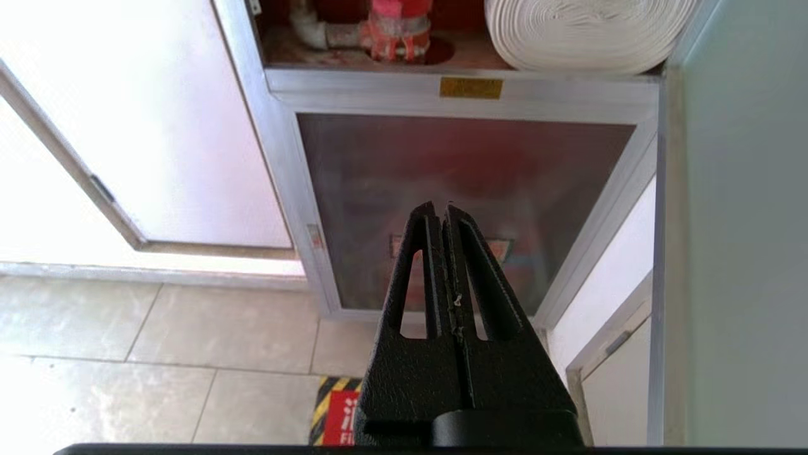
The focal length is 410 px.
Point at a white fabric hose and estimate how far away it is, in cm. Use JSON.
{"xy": [604, 36], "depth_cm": 58.9}
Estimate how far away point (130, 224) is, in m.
1.301
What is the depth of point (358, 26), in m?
0.650
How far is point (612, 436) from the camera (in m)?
0.906
